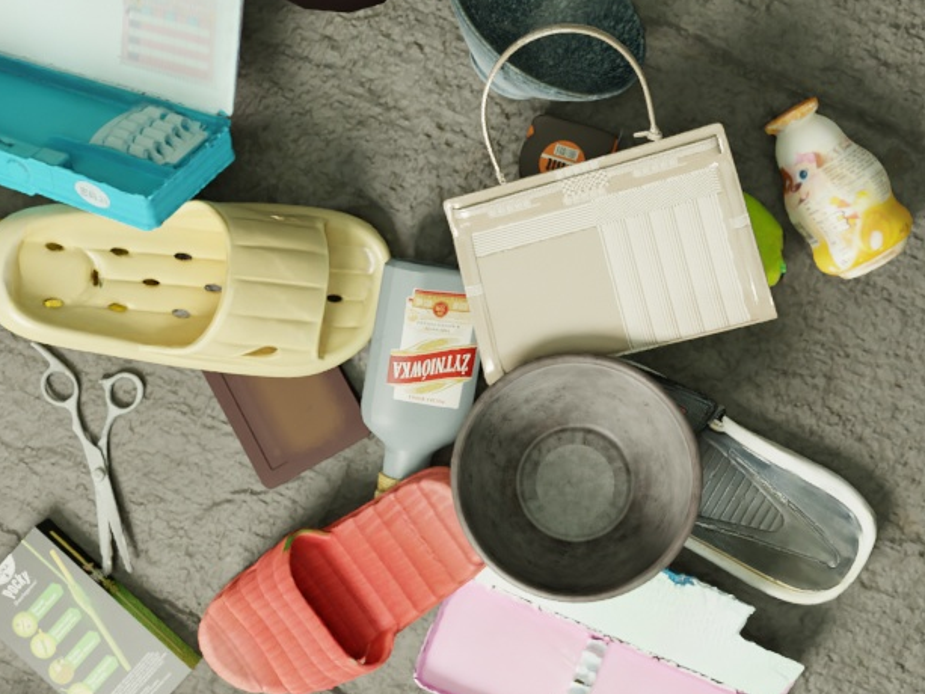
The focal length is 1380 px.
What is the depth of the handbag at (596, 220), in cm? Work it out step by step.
Edges: (557, 24), (639, 352)
Physical size ≈ 19.8 cm
Apparent size = √((639 − 557)² + (352 − 24)²) = 338 px
Distance from the camera = focal length × physical size / apparent size = 1380 × 19.8 / 338 = 80.8 cm
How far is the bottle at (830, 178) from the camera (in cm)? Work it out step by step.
Edges: (786, 111), (879, 268)
Physical size ≈ 11.2 cm
Apparent size = √((879 − 786)² + (268 − 111)²) = 182 px
Distance from the camera = focal length × physical size / apparent size = 1380 × 11.2 / 182 = 84.9 cm
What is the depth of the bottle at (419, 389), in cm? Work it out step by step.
Edges: (417, 263), (385, 491)
Physical size ≈ 15.0 cm
Apparent size = √((417 − 385)² + (491 − 263)²) = 230 px
Distance from the camera = focal length × physical size / apparent size = 1380 × 15.0 / 230 = 90.0 cm
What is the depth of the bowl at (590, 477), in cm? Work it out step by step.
Edges: (449, 473), (701, 473)
Physical size ≈ 15.1 cm
Apparent size = 701 − 449 = 252 px
Distance from the camera = focal length × physical size / apparent size = 1380 × 15.1 / 252 = 82.7 cm
